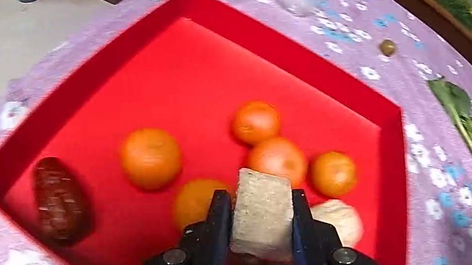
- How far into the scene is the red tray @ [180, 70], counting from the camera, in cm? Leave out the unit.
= 22.8
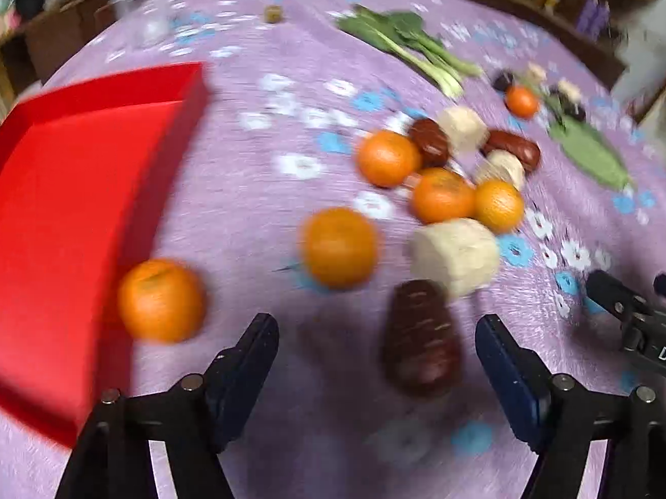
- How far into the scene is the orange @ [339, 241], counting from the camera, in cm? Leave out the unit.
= 12.3
